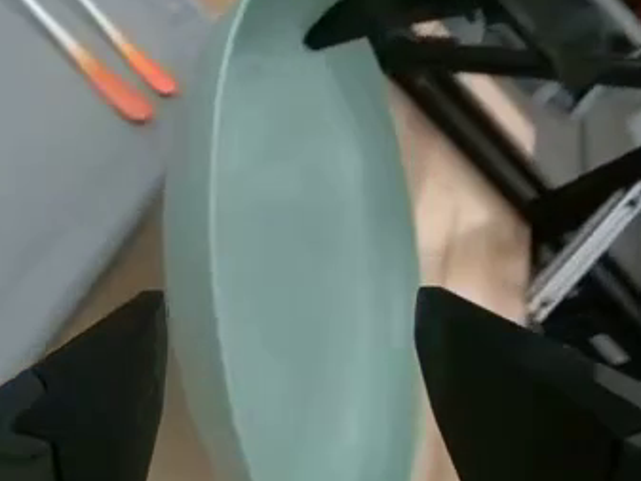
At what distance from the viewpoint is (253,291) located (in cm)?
25.7

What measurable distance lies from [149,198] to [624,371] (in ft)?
2.02

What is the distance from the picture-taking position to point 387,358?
0.31 metres

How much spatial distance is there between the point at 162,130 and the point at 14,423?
306mm

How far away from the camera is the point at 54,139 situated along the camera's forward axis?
294 mm

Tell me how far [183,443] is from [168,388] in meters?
0.03

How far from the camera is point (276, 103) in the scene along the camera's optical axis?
11.06 inches

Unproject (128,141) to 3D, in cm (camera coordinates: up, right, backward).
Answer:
(5.5, -10.6, -32.8)

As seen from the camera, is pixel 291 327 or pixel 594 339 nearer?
pixel 291 327

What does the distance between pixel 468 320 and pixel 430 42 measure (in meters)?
0.52

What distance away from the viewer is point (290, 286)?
279 mm

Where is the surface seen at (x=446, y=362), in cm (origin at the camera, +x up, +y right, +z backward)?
(-1.8, 1.9, -9.8)

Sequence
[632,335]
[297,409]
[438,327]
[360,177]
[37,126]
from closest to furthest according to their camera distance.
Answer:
1. [438,327]
2. [297,409]
3. [37,126]
4. [360,177]
5. [632,335]

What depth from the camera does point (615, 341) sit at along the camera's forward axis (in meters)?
0.71

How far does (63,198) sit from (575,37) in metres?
0.24

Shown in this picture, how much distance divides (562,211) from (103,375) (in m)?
0.62

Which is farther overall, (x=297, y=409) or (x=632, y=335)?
(x=632, y=335)

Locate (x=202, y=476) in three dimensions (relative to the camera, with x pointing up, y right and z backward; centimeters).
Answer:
(-10.8, -5.5, -28.1)

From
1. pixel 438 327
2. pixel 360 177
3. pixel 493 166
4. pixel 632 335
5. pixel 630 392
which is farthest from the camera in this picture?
pixel 632 335

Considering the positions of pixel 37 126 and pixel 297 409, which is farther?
pixel 37 126

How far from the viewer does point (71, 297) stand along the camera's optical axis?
25.1cm

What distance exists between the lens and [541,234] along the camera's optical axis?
2.102ft

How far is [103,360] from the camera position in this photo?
0.245 feet
